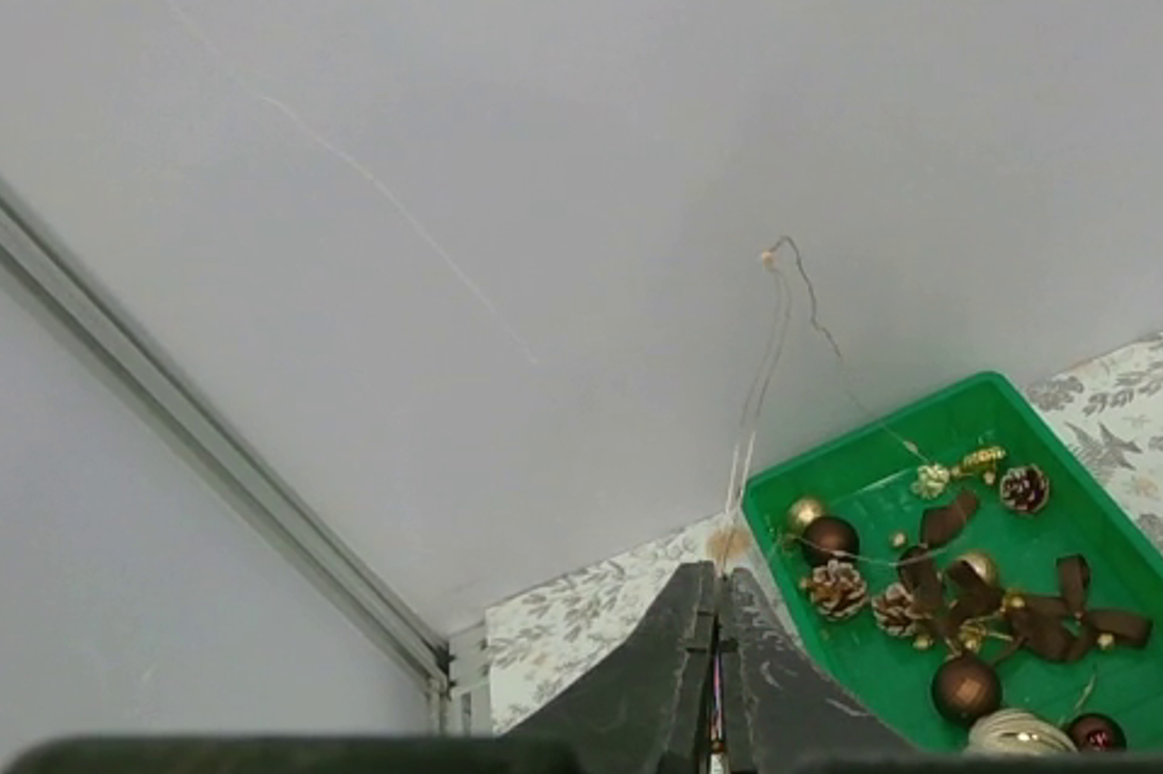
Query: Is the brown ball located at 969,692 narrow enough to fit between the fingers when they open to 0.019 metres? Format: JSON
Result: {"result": false}
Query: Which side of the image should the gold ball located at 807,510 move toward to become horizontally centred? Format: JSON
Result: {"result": "left"}
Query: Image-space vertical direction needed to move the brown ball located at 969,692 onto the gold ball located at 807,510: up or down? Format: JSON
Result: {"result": "up"}
